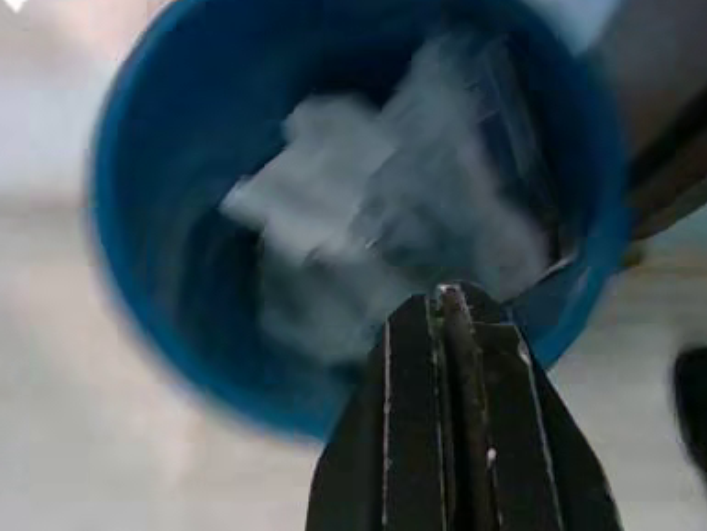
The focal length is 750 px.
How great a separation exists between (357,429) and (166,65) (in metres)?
0.370

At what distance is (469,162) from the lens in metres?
0.501

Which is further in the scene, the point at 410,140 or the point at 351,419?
the point at 410,140

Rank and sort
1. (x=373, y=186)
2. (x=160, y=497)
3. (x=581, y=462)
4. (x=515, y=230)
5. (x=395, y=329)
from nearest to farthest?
(x=581, y=462)
(x=395, y=329)
(x=515, y=230)
(x=373, y=186)
(x=160, y=497)

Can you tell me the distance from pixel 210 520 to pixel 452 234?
1.065 feet

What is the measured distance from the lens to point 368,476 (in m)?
0.074

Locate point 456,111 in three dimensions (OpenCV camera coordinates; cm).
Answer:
(6.9, -10.4, 49.2)

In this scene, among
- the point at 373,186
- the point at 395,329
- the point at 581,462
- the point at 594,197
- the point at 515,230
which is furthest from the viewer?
the point at 373,186

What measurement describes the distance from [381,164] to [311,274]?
0.103 meters

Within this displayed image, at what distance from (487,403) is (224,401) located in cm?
31.2

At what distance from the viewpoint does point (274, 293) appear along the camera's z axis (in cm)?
58.6

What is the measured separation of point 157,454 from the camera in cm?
65.4

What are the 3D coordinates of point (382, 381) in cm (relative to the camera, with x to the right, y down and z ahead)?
(0.3, 1.3, 8.5)

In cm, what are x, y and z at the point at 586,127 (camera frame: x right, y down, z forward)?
(12.9, -7.6, 40.2)

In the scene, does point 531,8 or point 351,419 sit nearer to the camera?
point 351,419

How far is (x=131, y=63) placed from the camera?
0.391 metres

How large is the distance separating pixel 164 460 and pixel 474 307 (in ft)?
2.010

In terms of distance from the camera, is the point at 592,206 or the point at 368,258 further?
the point at 368,258

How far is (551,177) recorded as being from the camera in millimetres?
439

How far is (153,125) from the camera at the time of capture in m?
0.424

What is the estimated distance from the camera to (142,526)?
0.651 m

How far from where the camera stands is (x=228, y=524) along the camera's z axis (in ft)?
2.116

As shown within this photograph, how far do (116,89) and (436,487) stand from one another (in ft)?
1.184
